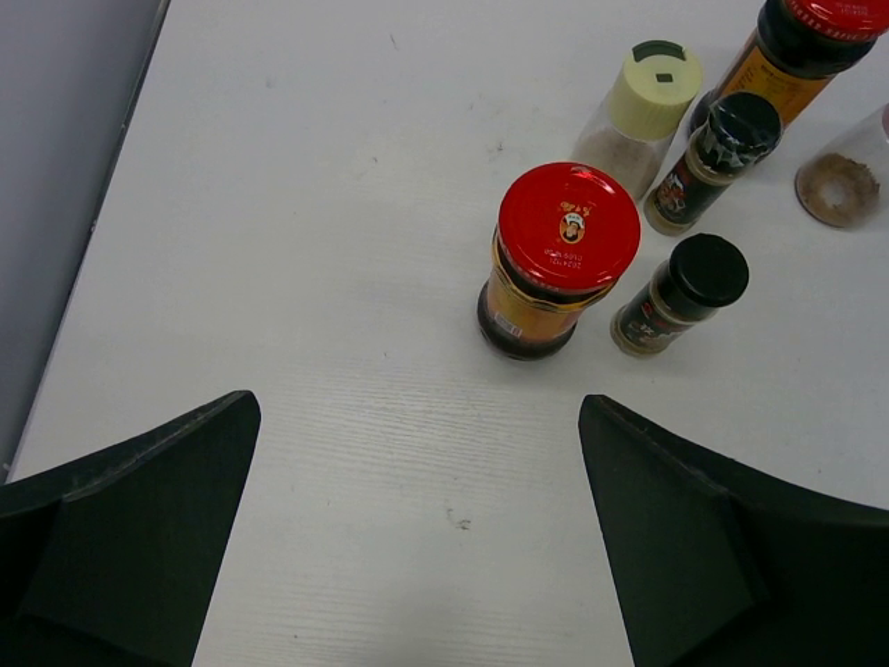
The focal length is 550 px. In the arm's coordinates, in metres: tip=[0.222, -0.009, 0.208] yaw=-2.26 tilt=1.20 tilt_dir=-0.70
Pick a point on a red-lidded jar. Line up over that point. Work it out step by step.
Red-lidded jar: pixel (568, 229)
Where the gripper would land: (423, 470)
Error right in the image ~ 0.064 m
Error up in the image ~ 0.092 m
Image right, in the arm's axes = (cos(yaw), sin(yaw)) = (cos(-2.26), sin(-2.26)) = (-0.636, -0.772)
Image up, in the arm's axes = (-sin(yaw), cos(yaw)) = (0.772, -0.636)
Move = error right * image right + error up * image up = 0.064 * (-0.636, -0.772) + 0.092 * (0.772, -0.636) = (0.030, -0.108) m
Goal = tip + move = (0.222, -0.009) + (0.030, -0.108) = (0.252, -0.117) m
Distance to move = sqrt(0.030**2 + (-0.108)**2) = 0.112 m
Already lined up (within 0.02 m)? 0.112 >= 0.02, so no
